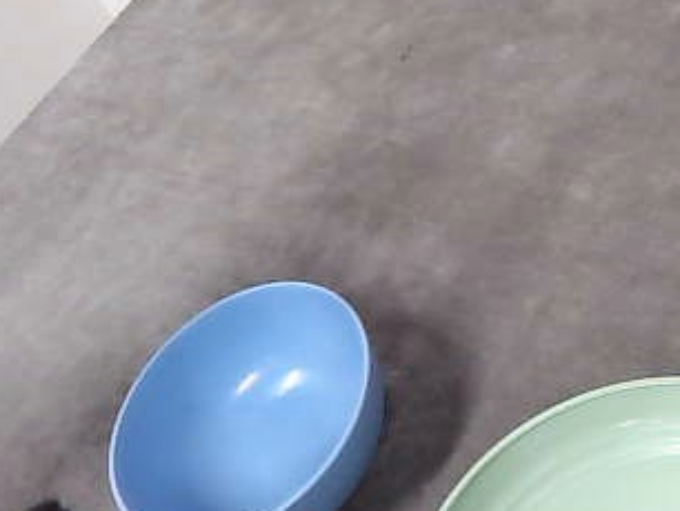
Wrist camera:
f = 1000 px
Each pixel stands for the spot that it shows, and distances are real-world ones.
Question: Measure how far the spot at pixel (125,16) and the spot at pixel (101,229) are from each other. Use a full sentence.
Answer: Measured in 3D, the distance from the spot at pixel (125,16) to the spot at pixel (101,229) is 0.264 m.

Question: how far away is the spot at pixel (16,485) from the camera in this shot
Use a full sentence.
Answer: From the lens, the spot at pixel (16,485) is about 0.578 m away.

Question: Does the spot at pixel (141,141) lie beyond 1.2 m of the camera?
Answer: No.

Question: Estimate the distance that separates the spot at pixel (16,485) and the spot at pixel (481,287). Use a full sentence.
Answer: The spot at pixel (16,485) and the spot at pixel (481,287) sit about 0.286 m from each other.

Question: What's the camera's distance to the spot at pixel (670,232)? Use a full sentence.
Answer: From where the picture was taken, the spot at pixel (670,232) is about 0.465 m away.

